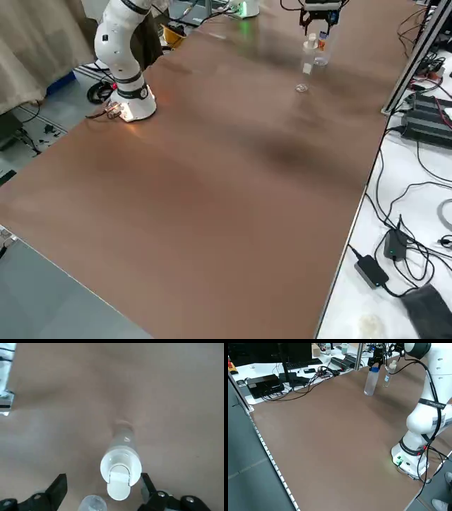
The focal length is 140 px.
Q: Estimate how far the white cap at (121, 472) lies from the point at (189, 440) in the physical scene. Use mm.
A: about 311 mm
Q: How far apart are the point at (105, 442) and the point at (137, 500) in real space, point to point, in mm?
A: about 216 mm
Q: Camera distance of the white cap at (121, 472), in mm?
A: about 164 mm
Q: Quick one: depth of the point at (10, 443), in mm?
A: about 453 mm
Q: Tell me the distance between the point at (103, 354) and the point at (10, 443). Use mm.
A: about 419 mm
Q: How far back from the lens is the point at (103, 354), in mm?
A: about 384 mm
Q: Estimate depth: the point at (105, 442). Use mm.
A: about 417 mm
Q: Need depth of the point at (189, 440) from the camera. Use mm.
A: about 390 mm
